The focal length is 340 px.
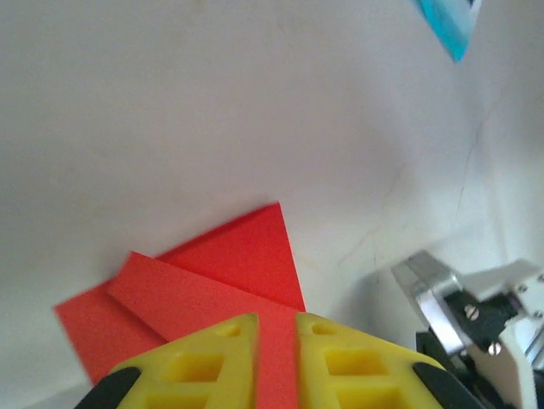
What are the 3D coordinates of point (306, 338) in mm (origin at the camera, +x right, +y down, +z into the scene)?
(8, 29, 75)

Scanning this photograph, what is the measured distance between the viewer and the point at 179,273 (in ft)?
0.45

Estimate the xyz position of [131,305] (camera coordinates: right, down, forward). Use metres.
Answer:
(-0.053, 0.038, 0.126)

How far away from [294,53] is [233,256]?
0.344 feet

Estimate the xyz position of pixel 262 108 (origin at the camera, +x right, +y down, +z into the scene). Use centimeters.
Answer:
(-0.5, -4.5, 15.9)

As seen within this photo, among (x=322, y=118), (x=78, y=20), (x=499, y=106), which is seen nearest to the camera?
(x=78, y=20)

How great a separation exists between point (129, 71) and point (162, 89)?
0.01 metres

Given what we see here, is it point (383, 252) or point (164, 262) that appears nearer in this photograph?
point (164, 262)

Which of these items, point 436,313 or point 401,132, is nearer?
point 436,313

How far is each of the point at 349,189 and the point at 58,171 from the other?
0.487ft

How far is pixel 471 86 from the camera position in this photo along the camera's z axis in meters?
0.30

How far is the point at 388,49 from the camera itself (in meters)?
0.22

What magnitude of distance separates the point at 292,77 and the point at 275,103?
0.058 feet

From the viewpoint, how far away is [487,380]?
0.17 metres

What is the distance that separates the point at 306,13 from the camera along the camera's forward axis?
173 mm

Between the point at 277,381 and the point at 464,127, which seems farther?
the point at 464,127

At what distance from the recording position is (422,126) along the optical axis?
0.828 feet

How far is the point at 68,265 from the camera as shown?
11.3cm

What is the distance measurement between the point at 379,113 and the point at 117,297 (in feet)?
0.60

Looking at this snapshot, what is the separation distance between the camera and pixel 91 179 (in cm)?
11.6

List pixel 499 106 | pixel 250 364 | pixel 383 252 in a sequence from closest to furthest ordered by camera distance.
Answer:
pixel 250 364 < pixel 383 252 < pixel 499 106

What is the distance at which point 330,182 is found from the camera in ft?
0.63

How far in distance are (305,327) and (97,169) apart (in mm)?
88
